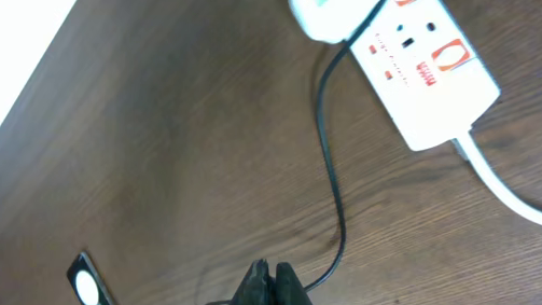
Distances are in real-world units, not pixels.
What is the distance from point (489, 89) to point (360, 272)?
0.586ft

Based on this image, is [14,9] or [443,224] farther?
[14,9]

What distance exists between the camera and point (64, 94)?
20.50 inches

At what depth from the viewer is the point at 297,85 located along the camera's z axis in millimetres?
318

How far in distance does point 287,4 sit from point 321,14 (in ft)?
0.286

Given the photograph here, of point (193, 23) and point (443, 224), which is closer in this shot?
point (443, 224)

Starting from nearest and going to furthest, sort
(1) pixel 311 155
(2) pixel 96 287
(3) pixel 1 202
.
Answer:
1. (1) pixel 311 155
2. (2) pixel 96 287
3. (3) pixel 1 202

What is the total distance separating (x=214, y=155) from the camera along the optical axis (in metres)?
0.379

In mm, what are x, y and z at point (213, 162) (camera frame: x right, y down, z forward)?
(-62, 10, 380)

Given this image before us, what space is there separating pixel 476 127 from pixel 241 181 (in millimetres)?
217

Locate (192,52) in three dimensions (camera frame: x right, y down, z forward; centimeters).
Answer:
(-8.6, -10.9, 38.1)

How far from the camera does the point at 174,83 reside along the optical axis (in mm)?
400

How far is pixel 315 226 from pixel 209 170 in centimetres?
13.4

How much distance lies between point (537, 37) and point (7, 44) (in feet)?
2.007

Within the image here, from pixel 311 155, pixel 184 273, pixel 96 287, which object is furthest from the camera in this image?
pixel 96 287

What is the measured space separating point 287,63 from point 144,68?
0.645ft

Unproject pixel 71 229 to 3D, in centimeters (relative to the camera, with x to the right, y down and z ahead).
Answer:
(-31.2, 12.0, 54.9)

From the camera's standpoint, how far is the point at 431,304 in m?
0.277

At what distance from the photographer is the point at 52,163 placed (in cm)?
56.0

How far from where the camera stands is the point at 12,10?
17.62 inches

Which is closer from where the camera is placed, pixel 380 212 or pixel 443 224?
pixel 443 224

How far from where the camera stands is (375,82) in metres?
0.257

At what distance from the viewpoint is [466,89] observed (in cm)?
22.6
